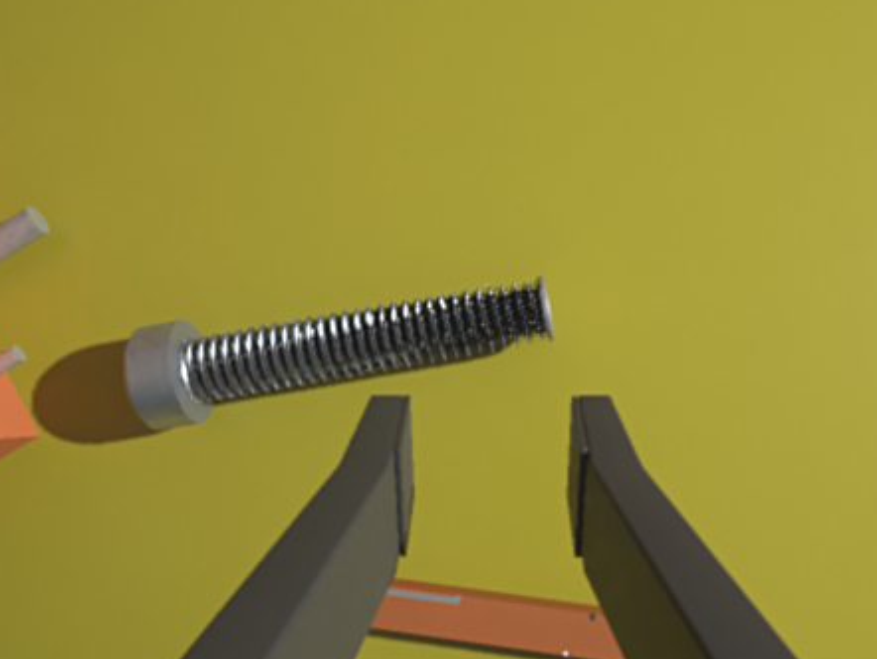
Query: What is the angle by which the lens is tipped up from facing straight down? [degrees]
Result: about 9 degrees
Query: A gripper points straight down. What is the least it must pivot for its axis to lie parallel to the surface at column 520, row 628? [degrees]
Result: about 90 degrees
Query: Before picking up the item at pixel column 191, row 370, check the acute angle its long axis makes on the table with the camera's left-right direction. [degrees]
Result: about 9 degrees
